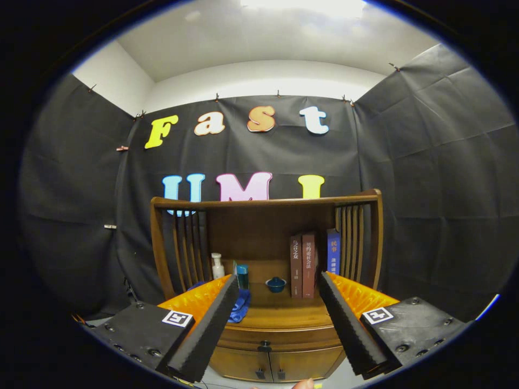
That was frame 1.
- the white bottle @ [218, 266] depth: 56.3 cm
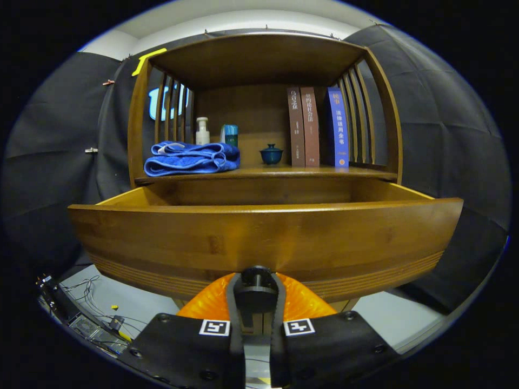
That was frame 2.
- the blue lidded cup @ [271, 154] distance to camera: 49.6 cm
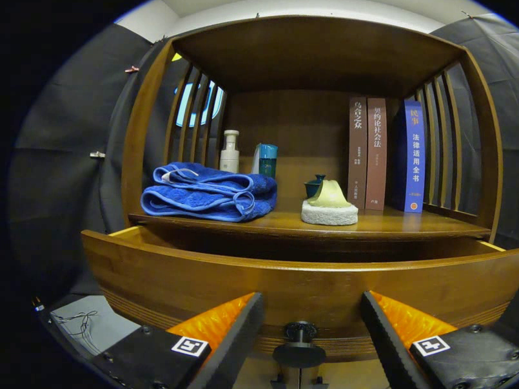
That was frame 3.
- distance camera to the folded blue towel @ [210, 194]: 26.5 cm
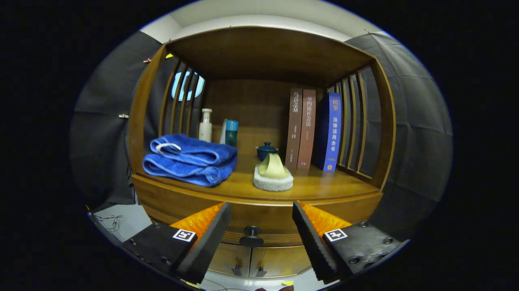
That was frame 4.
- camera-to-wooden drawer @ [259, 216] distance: 17.0 cm
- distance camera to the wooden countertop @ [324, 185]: 24.0 cm
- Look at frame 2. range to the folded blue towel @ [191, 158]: 30.3 cm
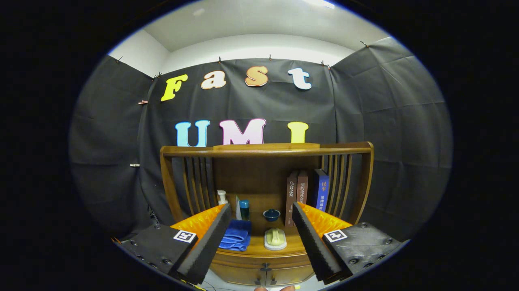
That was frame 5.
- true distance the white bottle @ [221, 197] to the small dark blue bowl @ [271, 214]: 22.9 cm
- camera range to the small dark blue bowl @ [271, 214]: 51.5 cm
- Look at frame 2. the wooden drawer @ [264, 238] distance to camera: 13.0 cm
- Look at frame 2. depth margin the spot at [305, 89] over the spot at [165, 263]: 26.2 cm
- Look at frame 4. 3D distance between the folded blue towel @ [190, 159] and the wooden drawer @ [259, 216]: 15.6 cm
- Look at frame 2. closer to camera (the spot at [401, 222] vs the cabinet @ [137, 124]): the spot at [401, 222]
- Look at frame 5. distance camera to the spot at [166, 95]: 89.7 cm
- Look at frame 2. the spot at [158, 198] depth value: 35.6 cm
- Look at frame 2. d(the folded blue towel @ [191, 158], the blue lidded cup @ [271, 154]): 25.6 cm
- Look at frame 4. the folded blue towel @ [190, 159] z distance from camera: 20.7 cm
